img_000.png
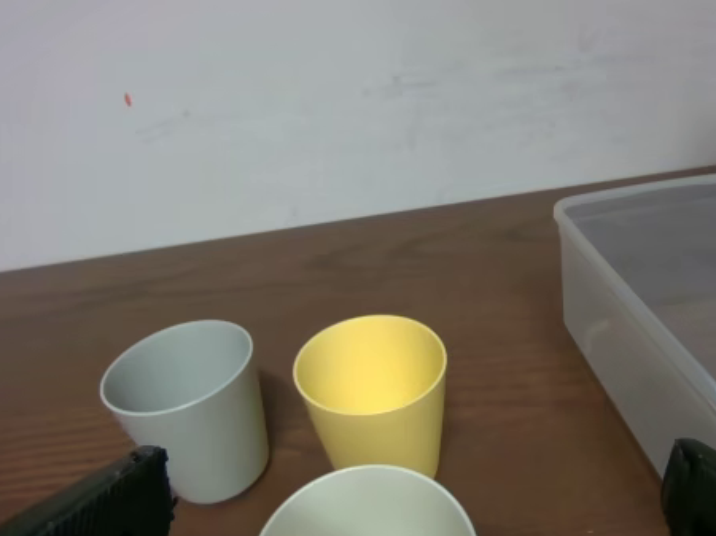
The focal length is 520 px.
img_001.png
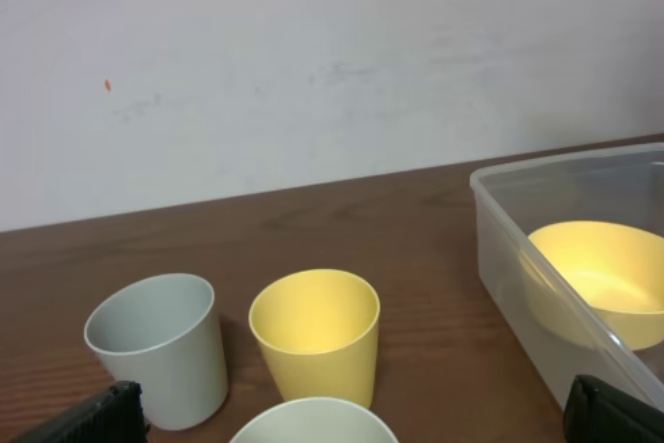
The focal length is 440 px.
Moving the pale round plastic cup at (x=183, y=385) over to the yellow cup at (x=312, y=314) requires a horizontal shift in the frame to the right.
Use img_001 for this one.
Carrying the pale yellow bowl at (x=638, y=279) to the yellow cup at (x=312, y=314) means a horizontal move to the left in the frame.
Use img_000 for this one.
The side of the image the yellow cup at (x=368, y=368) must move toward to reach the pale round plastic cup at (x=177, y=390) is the left.
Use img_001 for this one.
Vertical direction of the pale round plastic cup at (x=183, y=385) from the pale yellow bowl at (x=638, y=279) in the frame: down
